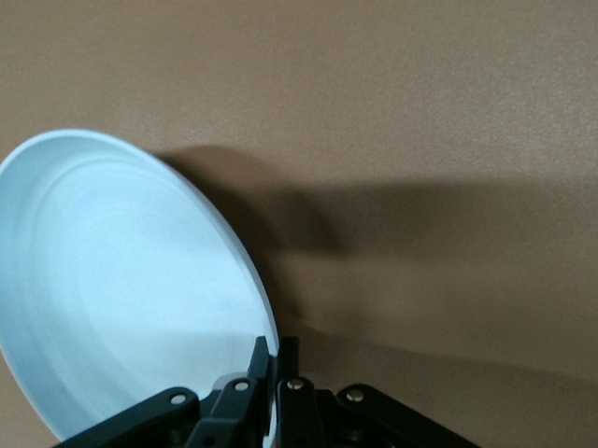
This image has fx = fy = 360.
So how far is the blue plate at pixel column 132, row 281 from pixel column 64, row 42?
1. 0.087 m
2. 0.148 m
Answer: 2
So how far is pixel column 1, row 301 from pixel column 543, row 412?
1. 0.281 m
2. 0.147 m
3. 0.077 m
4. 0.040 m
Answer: 1
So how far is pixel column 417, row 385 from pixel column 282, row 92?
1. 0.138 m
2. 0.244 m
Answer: 1
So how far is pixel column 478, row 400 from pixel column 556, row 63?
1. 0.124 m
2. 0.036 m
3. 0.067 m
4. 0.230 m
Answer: 1
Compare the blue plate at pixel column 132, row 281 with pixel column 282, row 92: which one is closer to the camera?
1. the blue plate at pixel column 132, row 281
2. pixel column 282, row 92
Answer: 2
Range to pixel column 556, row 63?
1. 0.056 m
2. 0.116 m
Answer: 2
